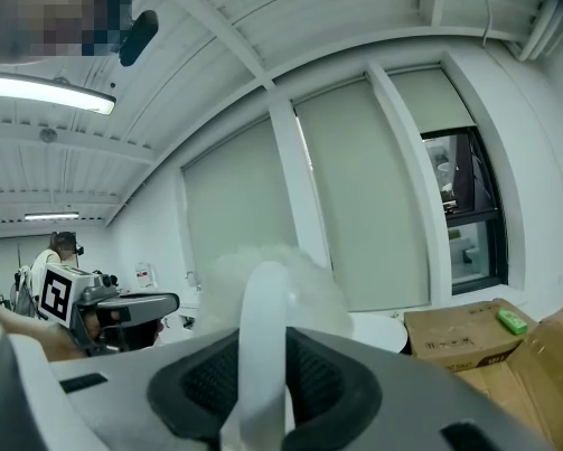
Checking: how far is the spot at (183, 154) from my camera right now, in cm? 196.8 cm
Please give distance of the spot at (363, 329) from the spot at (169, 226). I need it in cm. 244.7 cm
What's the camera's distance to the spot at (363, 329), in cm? 95.5 cm
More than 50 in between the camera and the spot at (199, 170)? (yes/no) yes
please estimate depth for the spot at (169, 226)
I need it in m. 2.045 m
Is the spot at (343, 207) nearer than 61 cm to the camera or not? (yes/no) no
